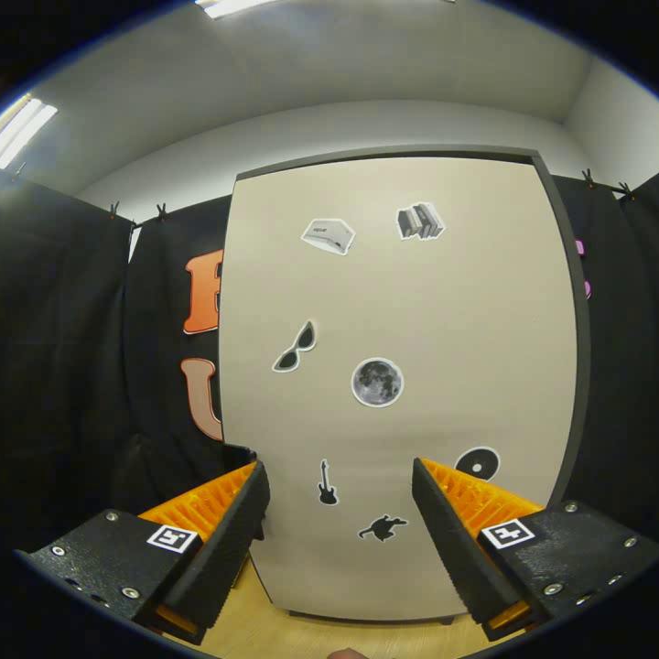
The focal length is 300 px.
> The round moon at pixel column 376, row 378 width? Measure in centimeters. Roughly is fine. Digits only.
5
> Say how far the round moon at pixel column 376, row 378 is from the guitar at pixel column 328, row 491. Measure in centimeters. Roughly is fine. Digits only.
14
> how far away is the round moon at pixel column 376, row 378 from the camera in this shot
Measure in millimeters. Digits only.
267
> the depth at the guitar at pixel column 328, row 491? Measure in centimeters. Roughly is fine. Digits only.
27
